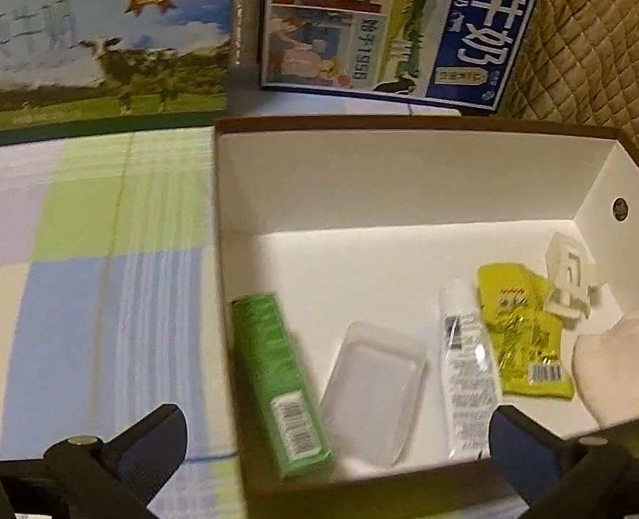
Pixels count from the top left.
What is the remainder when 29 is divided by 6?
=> The remainder is 5.
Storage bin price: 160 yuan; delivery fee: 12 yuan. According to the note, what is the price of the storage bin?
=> The storage bin costs 160 yuan.
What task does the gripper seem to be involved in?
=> Sorting or packing small items
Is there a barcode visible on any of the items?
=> Yes
What's the depth to the white-lined brown box @ (403, 171)? Report lengths in millimeters. Answer in a sentence.
=> The distance between the lens and the white-lined brown box @ (403, 171) is 409 millimetres.
Verify: the white tube @ (464, 363) has smaller depth from the camera than the light-blue milk box @ (93, 35). Write 1 for yes and 0 for no.
=> 1
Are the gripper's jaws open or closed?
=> Wide open
Range to the pale cloth @ (627, 363)? Report lengths in millimeters. Answer in a sentence.
=> The range from the camera to the pale cloth @ (627, 363) is 344 millimetres.
